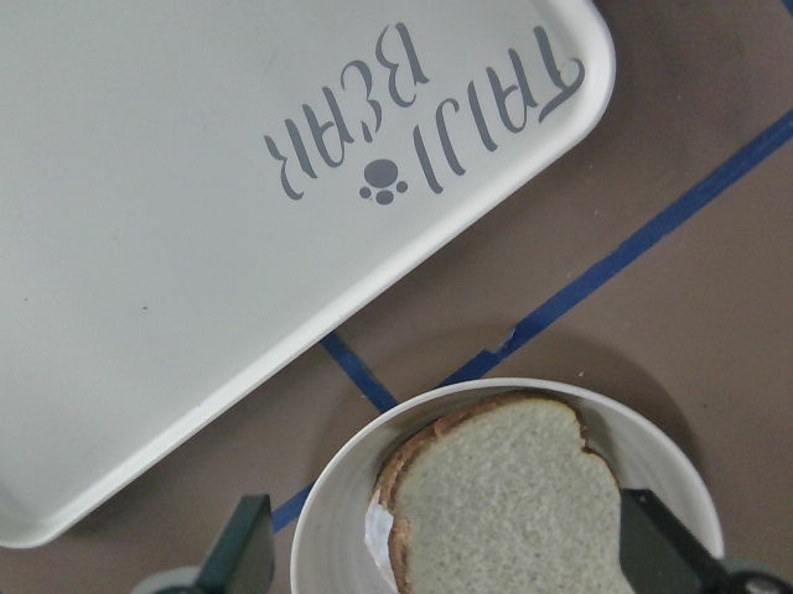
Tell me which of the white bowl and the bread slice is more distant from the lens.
the white bowl
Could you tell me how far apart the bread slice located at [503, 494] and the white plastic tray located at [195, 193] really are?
187 mm
